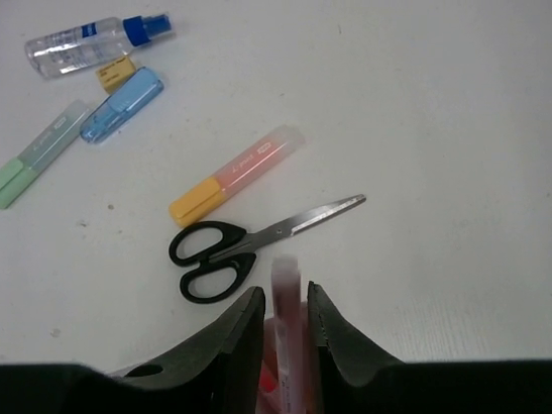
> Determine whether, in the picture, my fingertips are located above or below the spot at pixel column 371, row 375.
Above.
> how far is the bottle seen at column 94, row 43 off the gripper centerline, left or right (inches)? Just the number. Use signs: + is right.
-6.8
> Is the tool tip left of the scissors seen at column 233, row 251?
No.
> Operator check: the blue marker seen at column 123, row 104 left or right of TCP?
left
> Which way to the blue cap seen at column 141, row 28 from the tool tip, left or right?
left
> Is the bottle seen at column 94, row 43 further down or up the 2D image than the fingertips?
Up.
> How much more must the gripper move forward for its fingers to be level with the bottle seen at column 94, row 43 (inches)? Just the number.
10.9
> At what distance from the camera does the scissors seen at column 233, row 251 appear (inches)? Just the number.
12.1
